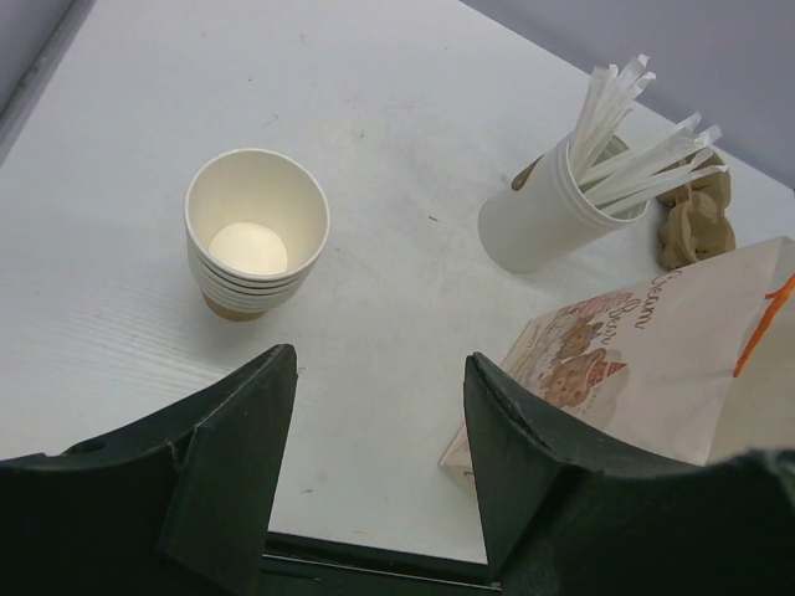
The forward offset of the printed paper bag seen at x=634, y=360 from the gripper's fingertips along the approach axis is 107 mm.
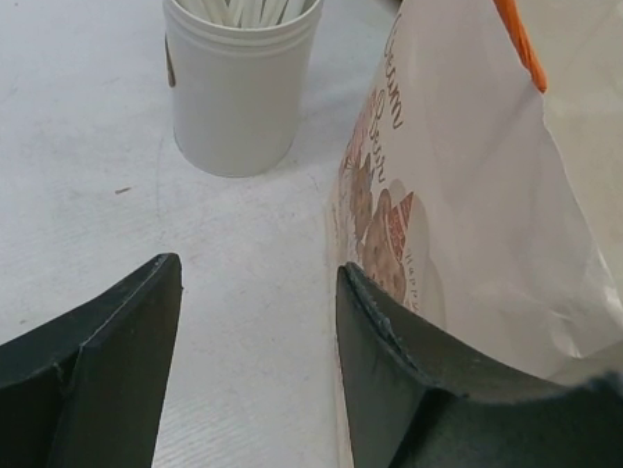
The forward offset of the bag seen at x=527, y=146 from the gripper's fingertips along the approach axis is 27 mm.
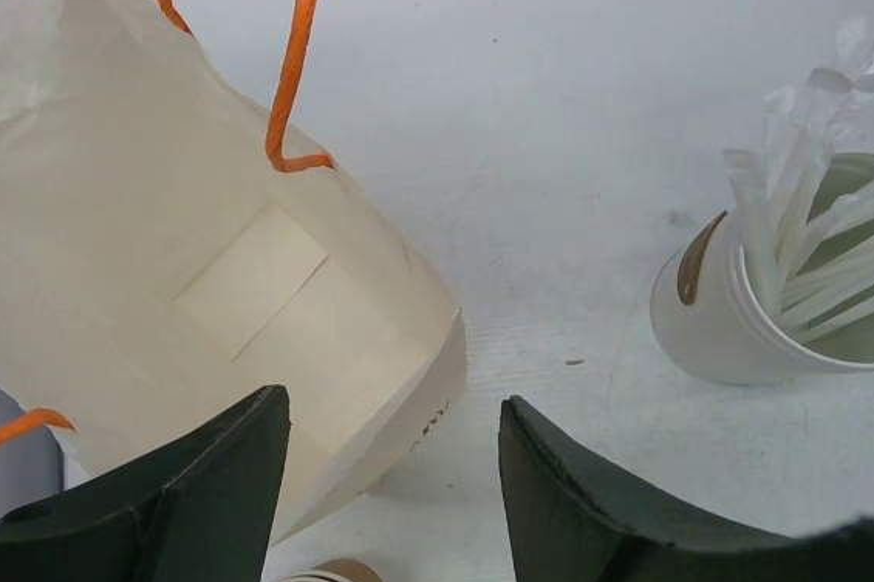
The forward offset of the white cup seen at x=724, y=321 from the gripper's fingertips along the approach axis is 127 mm.
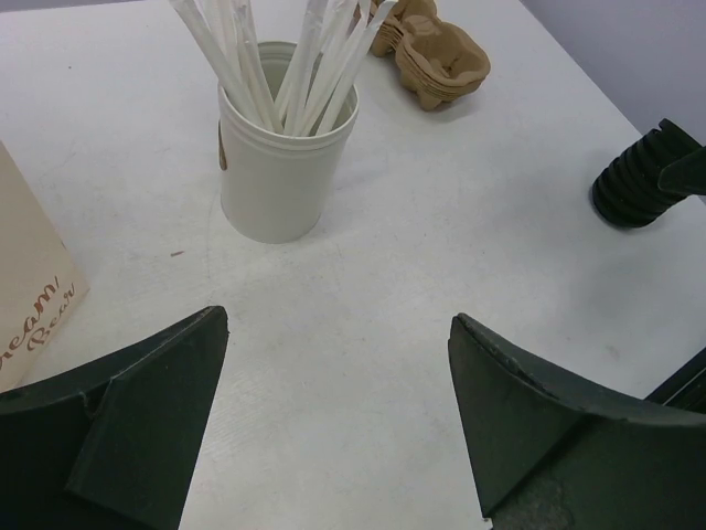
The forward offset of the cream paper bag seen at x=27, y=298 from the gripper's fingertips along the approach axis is 84 mm.
